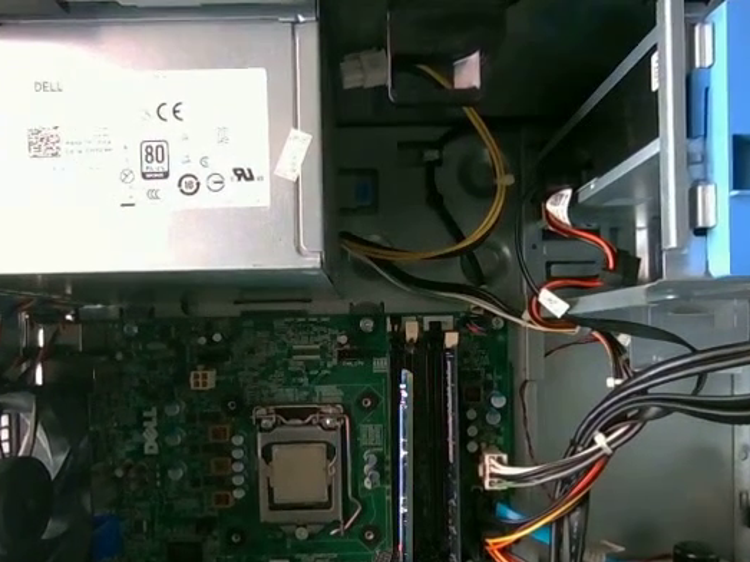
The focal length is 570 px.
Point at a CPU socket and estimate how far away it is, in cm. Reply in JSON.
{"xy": [303, 440], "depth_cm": 31.4}
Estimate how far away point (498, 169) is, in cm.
26.5
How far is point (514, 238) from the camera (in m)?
0.33
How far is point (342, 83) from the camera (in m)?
0.24
